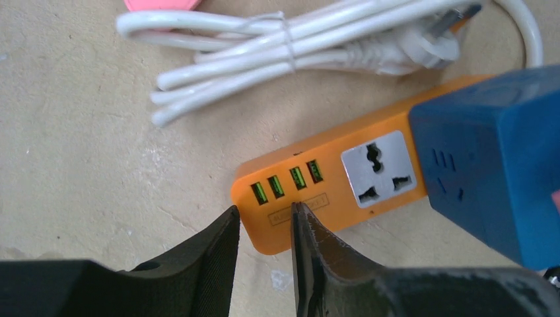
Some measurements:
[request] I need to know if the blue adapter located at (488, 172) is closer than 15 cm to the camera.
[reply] Yes
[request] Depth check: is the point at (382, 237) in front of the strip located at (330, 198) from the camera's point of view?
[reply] No
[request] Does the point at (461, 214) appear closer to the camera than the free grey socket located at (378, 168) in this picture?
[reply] Yes
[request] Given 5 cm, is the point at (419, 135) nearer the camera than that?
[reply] No
